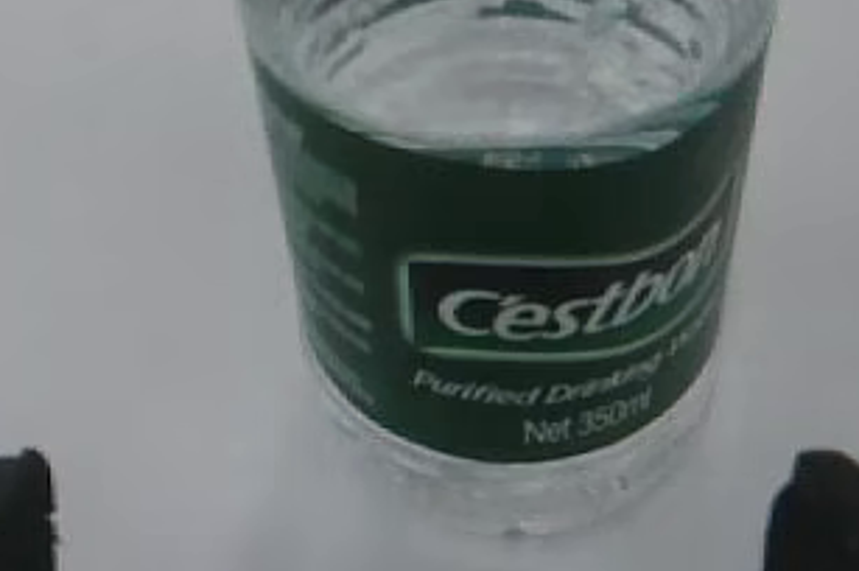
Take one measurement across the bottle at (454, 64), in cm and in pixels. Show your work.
Actual size: about 5.2 cm
Endpoints: (256, 64), (762, 64)
Apparent size = 762 - 256 = 506 px
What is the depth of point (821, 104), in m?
0.245
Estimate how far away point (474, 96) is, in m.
0.131
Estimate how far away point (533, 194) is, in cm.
13.5
